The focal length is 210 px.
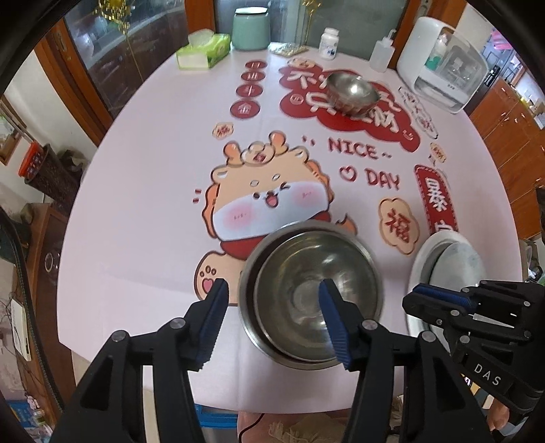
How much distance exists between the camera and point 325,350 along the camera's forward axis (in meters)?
0.175

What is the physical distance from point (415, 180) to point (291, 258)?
289 mm

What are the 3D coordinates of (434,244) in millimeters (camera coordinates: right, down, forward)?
(251, 21, 250)

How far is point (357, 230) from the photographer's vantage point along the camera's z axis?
270mm

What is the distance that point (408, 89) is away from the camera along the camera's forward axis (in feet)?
1.442

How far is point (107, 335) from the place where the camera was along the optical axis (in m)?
0.200

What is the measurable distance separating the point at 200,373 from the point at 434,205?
450mm

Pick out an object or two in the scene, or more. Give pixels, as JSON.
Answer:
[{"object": "white pill bottle", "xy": [329, 42]}, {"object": "white appliance", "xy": [442, 64]}, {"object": "teal canister", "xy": [250, 29]}, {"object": "squeeze bottle", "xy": [383, 55]}, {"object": "green tissue box", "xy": [202, 51]}]

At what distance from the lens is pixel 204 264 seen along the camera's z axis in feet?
0.804

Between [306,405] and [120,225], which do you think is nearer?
[306,405]

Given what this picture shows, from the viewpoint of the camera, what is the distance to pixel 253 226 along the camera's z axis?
0.264m

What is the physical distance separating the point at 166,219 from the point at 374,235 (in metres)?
0.288

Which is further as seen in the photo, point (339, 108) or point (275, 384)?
point (339, 108)

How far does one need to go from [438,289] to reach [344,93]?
0.383m

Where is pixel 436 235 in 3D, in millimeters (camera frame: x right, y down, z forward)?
(261, 8, 256)

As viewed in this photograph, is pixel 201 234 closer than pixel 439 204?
Yes

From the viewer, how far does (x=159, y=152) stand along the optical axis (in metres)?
0.299

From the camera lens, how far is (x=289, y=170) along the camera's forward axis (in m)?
0.295
